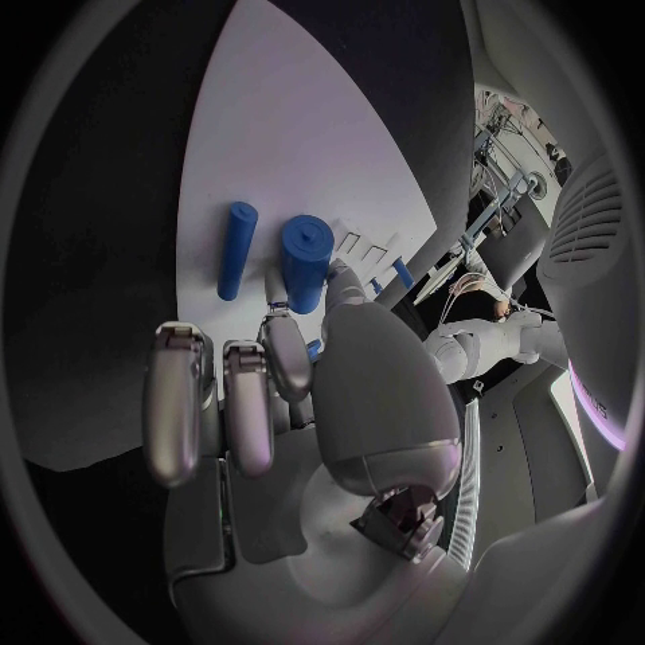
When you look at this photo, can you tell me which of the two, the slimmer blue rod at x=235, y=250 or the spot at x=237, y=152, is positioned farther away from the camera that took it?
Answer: The slimmer blue rod at x=235, y=250, I'd say.
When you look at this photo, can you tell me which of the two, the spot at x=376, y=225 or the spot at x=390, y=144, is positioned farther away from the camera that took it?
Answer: The spot at x=376, y=225, I'd say.
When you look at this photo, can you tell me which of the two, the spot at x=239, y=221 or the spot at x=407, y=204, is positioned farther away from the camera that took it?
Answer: The spot at x=407, y=204, I'd say.
